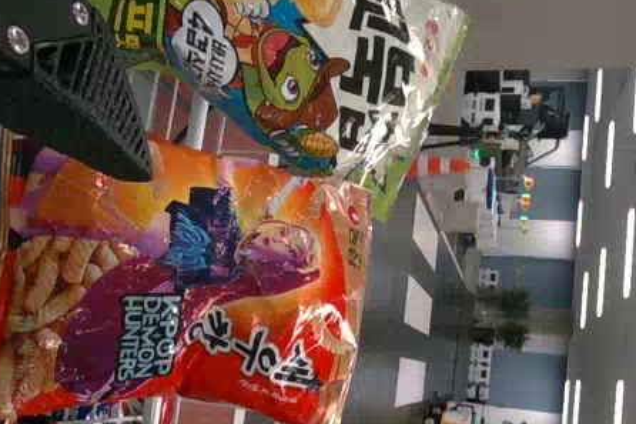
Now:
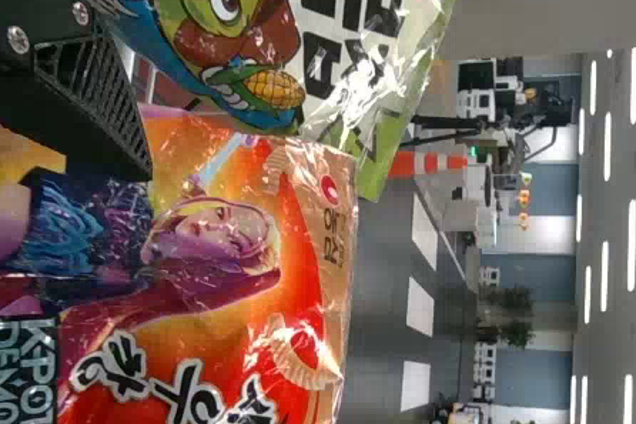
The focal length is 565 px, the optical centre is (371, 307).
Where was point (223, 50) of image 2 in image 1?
[286, 119]
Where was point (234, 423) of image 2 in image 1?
[285, 371]
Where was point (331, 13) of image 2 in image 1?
[359, 93]
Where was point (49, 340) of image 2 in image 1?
[176, 309]
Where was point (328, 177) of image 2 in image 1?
[352, 206]
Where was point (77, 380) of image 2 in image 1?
[188, 337]
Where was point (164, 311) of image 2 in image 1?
[246, 294]
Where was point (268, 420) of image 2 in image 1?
[307, 371]
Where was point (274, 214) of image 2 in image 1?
[316, 232]
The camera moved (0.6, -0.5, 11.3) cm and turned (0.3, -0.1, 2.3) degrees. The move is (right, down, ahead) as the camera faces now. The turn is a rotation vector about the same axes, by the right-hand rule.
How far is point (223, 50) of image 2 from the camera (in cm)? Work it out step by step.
Match in image 1: (286, 119)
Lens distortion: small
Corrected for the turn = (286, 119) rotated by (-0.3, 0.1, -2.3) degrees = (280, 126)
Disparity in y = 126 - 50 = 76 px
Pixels from centre = 126 - 307 = -181 px
Depth = (focal length * move down - pixels from centre * move ahead) / disparity = (565 * (-0.5) - (-181) * 11.3) / 76 = (-282.5 - (-2045.3)) / 76 = 1762.8 / 76 = 23.2 cm
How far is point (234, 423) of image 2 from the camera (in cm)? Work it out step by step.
Match in image 1: (285, 371)
Lens distortion: small
Corrected for the turn = (285, 371) rotated by (-0.3, 0.1, -2.3) degrees = (289, 377)
Disparity in x = 289 - 234 = 55 px
Pixels from centre = 289 - 371 = -82 px
Depth = (focal length * move right - pixels from centre * move ahead) / disparity = (565 * 0.6 - (-82) * 11.3) / 55 = (339 - (-926.6)) / 55 = 1265.6 / 55 = 23.0 cm
